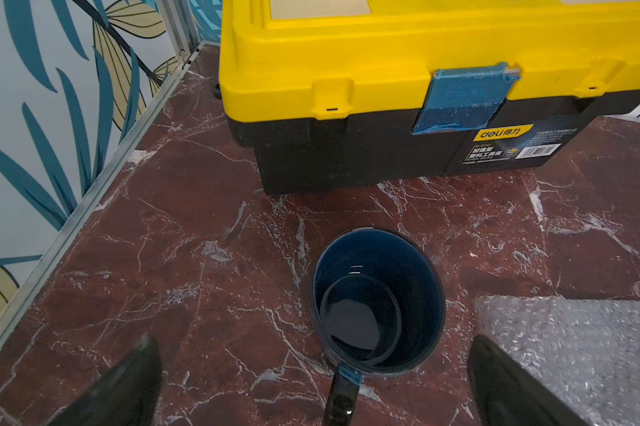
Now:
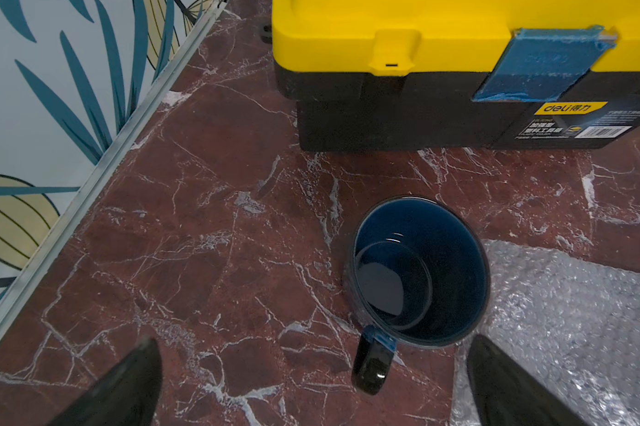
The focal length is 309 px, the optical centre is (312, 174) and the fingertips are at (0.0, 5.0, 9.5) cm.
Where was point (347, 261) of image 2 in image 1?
[309, 300]
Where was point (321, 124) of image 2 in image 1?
[280, 168]
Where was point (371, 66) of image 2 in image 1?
[314, 111]
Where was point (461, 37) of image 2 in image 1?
[387, 80]
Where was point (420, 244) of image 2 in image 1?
[382, 273]
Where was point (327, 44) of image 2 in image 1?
[270, 96]
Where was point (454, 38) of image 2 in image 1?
[382, 82]
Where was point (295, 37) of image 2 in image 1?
[241, 92]
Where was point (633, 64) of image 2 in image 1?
[541, 91]
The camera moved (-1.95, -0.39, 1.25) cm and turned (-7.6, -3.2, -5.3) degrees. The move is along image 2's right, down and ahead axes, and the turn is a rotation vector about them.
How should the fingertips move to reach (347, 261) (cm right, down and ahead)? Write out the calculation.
In image 1: (309, 300)
Lens distortion: small
Corrected for the turn = (309, 300) rotated by (7.6, 3.2, 5.3) degrees = (317, 254)
Disparity in x = 317 - 347 = -30 px
Pixels from centre = 317 - 312 = 5 px
Depth = (focal length * move right - pixels from centre * move ahead) / disparity = (309 * (-1.95) - 5 * 1.25) / (-30) = (-602.55 - 6.25) / (-30) = -608.8 / (-30) = 20.3 cm
Right of the camera ~ 2.3 cm
Down from the camera ~ 5.4 cm
Offset = (right, down, depth) - fingertips = (2.3, 5.4, 20.3) - (0.0, 5.0, 9.5) = (2.3, 0.4, 10.8) cm
Between the fingers? no
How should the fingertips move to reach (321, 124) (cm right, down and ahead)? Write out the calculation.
In image 1: (280, 168)
Lens distortion: small
Corrected for the turn = (280, 168) rotated by (7.6, 3.2, 5.3) degrees = (300, 125)
Disparity in x = 300 - 321 = -21 px
Pixels from centre = 300 - 312 = -12 px
Depth = (focal length * move right - pixels from centre * move ahead) / disparity = (309 * (-1.95) - (-12) * 1.25) / (-21) = (-602.55 - (-15)) / (-21) = -587.55 / (-21) = 28.0 cm
Right of the camera ~ 0.8 cm
Down from the camera ~ -4.2 cm
Offset = (right, down, depth) - fingertips = (0.8, -4.2, 28.0) - (0.0, 5.0, 9.5) = (0.8, -9.2, 18.5) cm
Between the fingers? no
